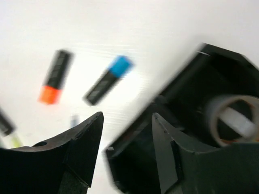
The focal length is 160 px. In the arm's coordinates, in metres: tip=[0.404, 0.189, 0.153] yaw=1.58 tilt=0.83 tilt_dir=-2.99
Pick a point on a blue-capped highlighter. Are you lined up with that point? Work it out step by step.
Blue-capped highlighter: at (108, 79)
Where the gripper would land if it went straight down: (142, 102)
Error right in the picture ≈ -0.060 m
Error up in the picture ≈ 0.042 m
Picture right, in the arm's axes = (cos(yaw), sin(yaw)) = (cos(1.58), sin(1.58)) = (-0.009, 1.000)
Picture up, in the arm's axes = (-sin(yaw), cos(yaw)) = (-1.000, -0.009)
Move = error right × picture right + error up × picture up = -0.060 × (-0.009, 1.000) + 0.042 × (-1.000, -0.009) = (-0.041, -0.060) m
New position = tip + move = (0.404, 0.189) + (-0.041, -0.060) = (0.363, 0.129) m
Length of the move = √((-0.041)² + (-0.060)²) = 0.073 m
Lined up (within 0.02 m)? 0.073 ≥ 0.02, so no
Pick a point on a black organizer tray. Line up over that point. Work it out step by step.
Black organizer tray: at (220, 54)
Where the gripper would land if it went straight down: (142, 102)
Error right in the picture ≈ 0.110 m
Error up in the picture ≈ 0.071 m
Picture right, in the arm's axes = (cos(yaw), sin(yaw)) = (cos(1.58), sin(1.58)) = (-0.009, 1.000)
Picture up, in the arm's axes = (-sin(yaw), cos(yaw)) = (-1.000, -0.009)
Move = error right × picture right + error up × picture up = 0.110 × (-0.009, 1.000) + 0.071 × (-1.000, -0.009) = (-0.072, 0.109) m
New position = tip + move = (0.404, 0.189) + (-0.072, 0.109) = (0.332, 0.298) m
Length of the move = √((-0.072)² + 0.109²) = 0.131 m
Already lined up (within 0.02 m)? 0.131 ≥ 0.02, so no
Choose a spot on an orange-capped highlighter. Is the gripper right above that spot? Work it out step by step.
Orange-capped highlighter: at (54, 77)
Where the gripper would land if it went straight down: (142, 102)
Error right in the picture ≈ -0.163 m
Error up in the picture ≈ 0.046 m
Picture right, in the arm's axes = (cos(yaw), sin(yaw)) = (cos(1.58), sin(1.58)) = (-0.009, 1.000)
Picture up, in the arm's axes = (-sin(yaw), cos(yaw)) = (-1.000, -0.009)
Move = error right × picture right + error up × picture up = -0.163 × (-0.009, 1.000) + 0.046 × (-1.000, -0.009) = (-0.045, -0.163) m
New position = tip + move = (0.404, 0.189) + (-0.045, -0.163) = (0.359, 0.026) m
Length of the move = √((-0.045)² + (-0.163)²) = 0.169 m
Lined up (within 0.02 m)? 0.169 ≥ 0.02, so no
